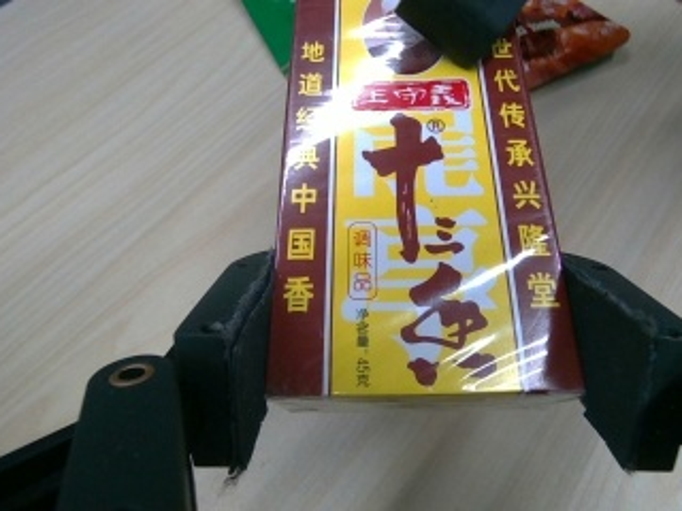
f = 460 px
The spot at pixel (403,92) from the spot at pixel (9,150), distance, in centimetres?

27.9 centimetres

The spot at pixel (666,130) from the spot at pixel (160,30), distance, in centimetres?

30.9 centimetres

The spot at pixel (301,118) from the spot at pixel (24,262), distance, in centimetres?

19.8 centimetres

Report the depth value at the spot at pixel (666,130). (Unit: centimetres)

18.9 centimetres

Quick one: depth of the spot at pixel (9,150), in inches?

11.1 inches

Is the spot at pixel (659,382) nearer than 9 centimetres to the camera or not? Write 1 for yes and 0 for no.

1

